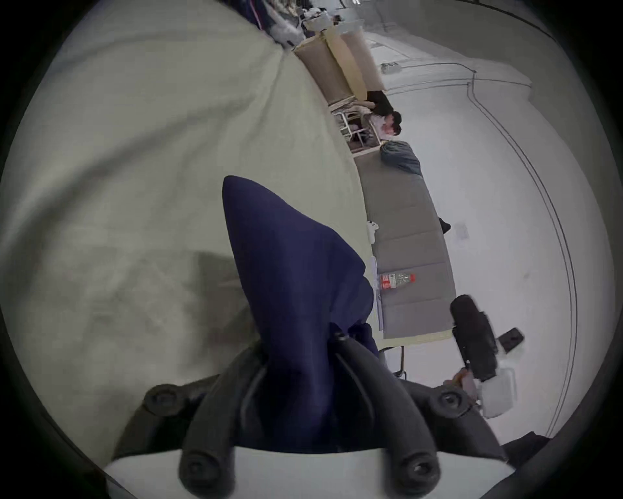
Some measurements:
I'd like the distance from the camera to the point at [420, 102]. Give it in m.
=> 2.409 m.
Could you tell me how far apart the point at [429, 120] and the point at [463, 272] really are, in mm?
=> 2669 mm.
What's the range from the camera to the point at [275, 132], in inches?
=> 9.2 in.
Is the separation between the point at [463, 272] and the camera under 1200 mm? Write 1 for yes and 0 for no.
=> 0
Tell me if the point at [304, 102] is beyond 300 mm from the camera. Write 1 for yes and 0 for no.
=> 1
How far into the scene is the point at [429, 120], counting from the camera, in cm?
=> 229.1 cm.
